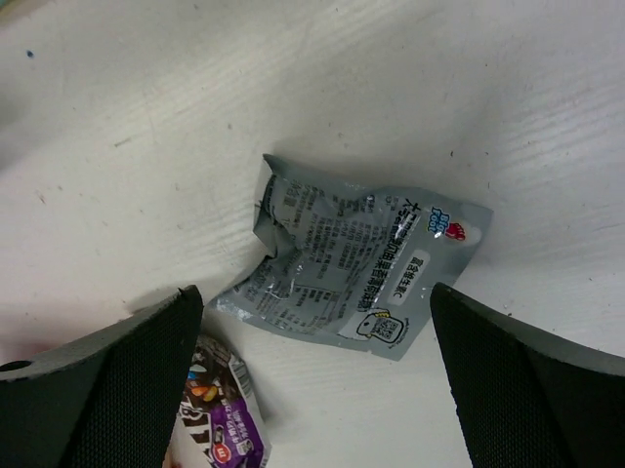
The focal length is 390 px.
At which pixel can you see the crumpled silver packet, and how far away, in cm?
(361, 268), 16.0 cm

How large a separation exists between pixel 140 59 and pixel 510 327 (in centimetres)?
15.9

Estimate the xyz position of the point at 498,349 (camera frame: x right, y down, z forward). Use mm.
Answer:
(44, 27, 94)

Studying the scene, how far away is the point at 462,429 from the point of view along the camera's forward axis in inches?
4.48

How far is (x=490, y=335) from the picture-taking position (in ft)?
0.322

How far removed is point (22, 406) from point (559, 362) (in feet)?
0.311

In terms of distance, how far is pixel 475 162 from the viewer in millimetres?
139

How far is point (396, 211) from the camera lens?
0.149m

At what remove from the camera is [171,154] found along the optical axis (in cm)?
16.4

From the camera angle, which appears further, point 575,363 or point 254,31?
point 254,31

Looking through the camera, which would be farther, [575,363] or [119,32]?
[119,32]

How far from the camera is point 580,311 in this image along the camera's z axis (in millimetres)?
157

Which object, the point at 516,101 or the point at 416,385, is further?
the point at 416,385

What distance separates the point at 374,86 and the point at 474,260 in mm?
80

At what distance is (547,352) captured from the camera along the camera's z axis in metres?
0.078

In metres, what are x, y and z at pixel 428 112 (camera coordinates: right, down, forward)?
(0.038, -0.045, 0.135)

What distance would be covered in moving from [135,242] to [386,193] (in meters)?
0.127

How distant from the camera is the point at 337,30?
0.129 m
